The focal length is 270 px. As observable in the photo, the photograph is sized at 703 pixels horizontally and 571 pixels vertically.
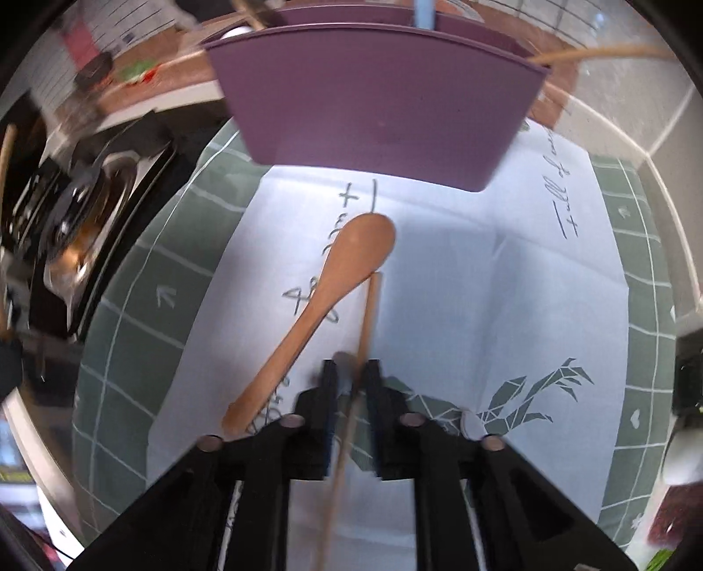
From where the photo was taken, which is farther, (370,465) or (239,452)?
(370,465)

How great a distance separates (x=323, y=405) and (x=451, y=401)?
0.070 metres

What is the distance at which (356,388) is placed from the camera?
12.6cm

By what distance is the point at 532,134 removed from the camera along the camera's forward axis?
19.1cm

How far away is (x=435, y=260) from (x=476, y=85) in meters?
0.100

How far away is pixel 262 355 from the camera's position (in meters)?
0.133

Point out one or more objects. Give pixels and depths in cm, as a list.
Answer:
- white paper (483, 307): 13.7 cm
- smooth wooden spoon (333, 280): 14.0 cm

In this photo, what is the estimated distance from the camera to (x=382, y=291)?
0.142 metres

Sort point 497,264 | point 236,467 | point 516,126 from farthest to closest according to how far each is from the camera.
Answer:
point 497,264
point 516,126
point 236,467

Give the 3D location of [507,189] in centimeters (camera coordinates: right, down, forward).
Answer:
(11.7, -8.1, 16.5)

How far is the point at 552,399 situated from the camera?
11.8cm

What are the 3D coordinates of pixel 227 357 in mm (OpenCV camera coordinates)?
(-66, 32, 132)

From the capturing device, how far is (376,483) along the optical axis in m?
0.109

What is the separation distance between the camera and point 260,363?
0.131m

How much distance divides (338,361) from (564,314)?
5.68 inches

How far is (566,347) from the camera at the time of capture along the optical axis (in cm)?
12.7

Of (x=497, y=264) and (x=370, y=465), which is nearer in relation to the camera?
(x=370, y=465)

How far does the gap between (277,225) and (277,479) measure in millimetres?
139
